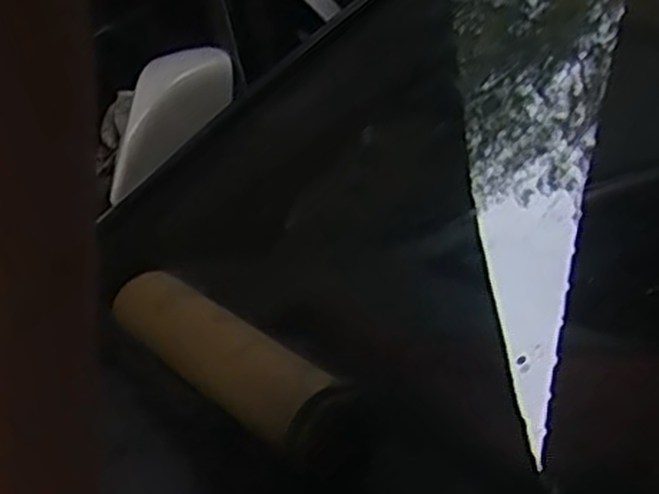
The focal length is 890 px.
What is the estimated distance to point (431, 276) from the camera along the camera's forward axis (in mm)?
659

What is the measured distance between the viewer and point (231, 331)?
1.203ft

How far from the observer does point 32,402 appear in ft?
0.819

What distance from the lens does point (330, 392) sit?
12.39 inches

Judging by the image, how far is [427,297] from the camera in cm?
65.7

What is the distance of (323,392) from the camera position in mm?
316

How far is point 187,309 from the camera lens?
0.387 metres

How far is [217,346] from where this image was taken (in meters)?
0.366

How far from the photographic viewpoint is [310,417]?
314 millimetres
